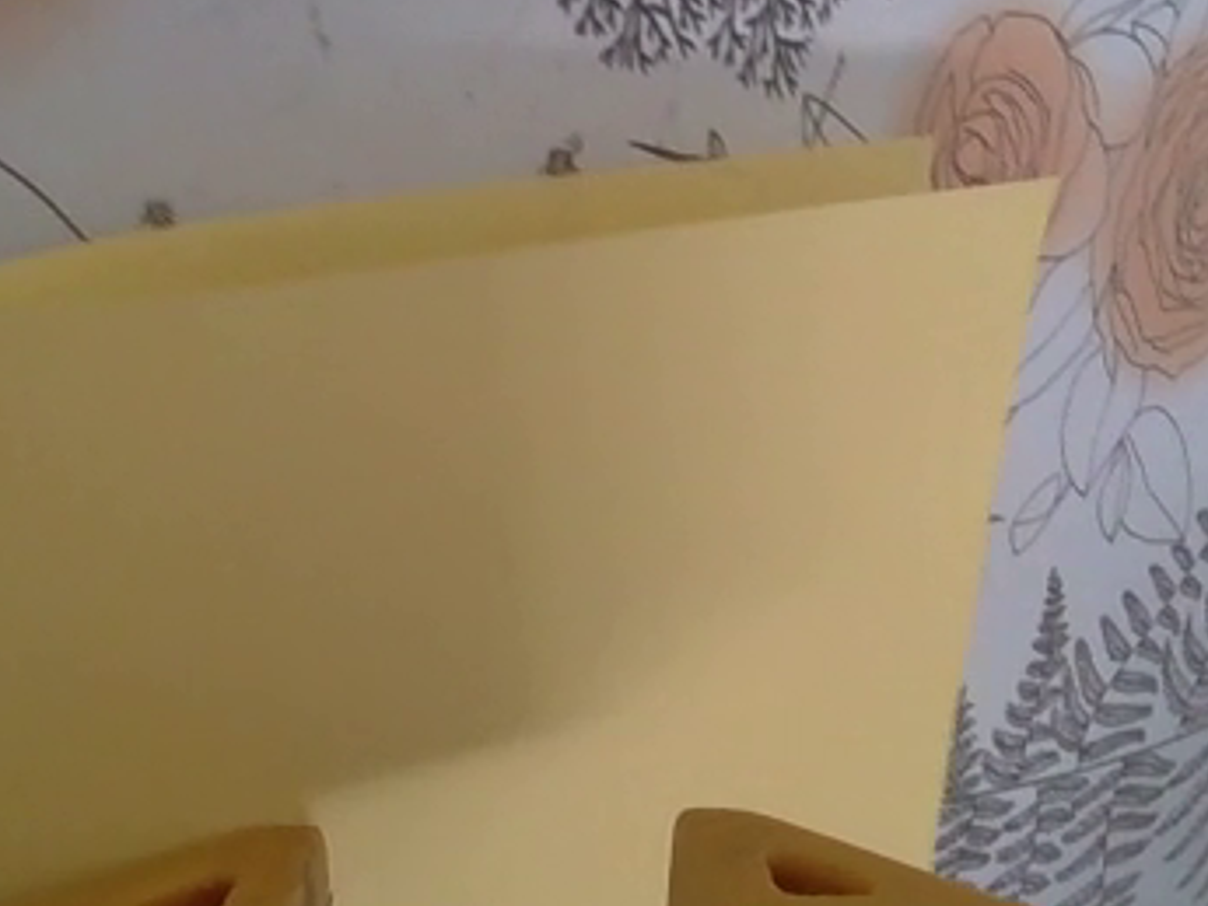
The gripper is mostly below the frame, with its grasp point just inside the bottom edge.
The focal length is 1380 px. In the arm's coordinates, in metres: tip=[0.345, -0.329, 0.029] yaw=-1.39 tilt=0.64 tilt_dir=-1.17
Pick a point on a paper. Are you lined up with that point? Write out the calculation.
Paper: at (551, 536)
Going straight down, the gripper lands at: (394, 790)
Offset right in the image: about 0.015 m
Offset up in the image: about 0.018 m
Image right, in the arm's axes = (cos(yaw), sin(yaw)) = (cos(-1.39), sin(-1.39)) = (0.180, -0.984)
Image up, in the arm's axes = (-sin(yaw), cos(yaw)) = (0.984, 0.180)
Move = offset right * image right + offset up * image up = 0.015 * (0.180, -0.984) + 0.018 * (0.984, 0.180) = (0.020, -0.012) m
New position = tip + move = (0.345, -0.329) + (0.020, -0.012) = (0.365, -0.341) m
Distance to move = sqrt(0.020^2 + (-0.012)^2) = 0.023 m
Lined up (within 0.02 m)? 0.023 >= 0.02, so no
